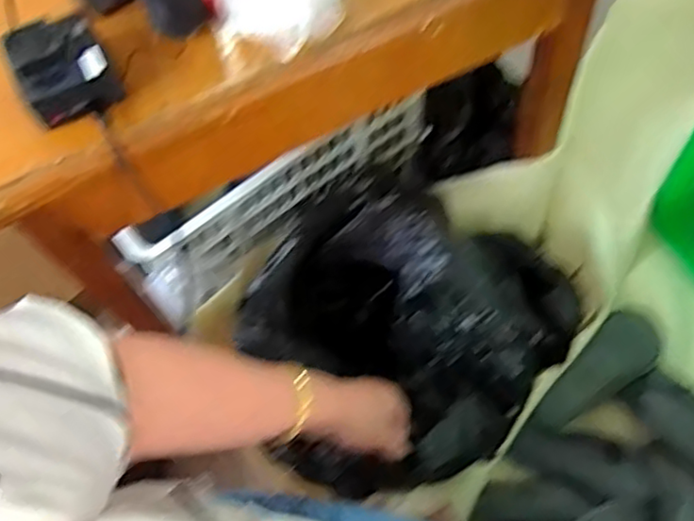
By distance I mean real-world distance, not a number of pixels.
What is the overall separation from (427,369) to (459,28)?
0.396 m

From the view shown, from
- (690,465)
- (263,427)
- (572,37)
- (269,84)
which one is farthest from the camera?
(690,465)

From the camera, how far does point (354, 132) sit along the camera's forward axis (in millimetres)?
944

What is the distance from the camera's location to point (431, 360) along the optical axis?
2.591 feet

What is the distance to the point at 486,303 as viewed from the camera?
0.717 metres

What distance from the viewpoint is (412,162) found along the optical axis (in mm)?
1094

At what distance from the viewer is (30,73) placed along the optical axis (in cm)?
50.0

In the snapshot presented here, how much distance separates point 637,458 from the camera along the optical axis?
841mm

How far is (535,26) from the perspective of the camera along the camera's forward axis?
25.80 inches

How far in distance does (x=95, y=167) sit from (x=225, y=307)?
0.392 meters

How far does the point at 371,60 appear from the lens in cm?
56.6

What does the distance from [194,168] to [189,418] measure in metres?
0.232

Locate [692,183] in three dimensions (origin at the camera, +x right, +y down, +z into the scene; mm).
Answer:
(532, -117, 976)

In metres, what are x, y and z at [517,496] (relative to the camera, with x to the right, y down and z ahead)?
(0.237, 0.328, 0.873)

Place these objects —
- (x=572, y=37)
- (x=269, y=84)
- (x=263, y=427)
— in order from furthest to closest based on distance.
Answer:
(x=572, y=37) → (x=269, y=84) → (x=263, y=427)

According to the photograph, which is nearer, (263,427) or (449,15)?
(263,427)

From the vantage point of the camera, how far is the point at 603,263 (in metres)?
0.912

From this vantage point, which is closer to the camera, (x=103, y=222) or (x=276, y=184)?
(x=103, y=222)

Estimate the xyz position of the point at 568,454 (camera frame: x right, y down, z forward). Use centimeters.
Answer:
(30.9, 27.1, 87.8)

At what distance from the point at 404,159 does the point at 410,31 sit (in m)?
0.536

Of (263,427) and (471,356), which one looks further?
(471,356)

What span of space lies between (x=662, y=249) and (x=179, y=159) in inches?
31.26

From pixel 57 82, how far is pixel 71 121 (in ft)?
0.101
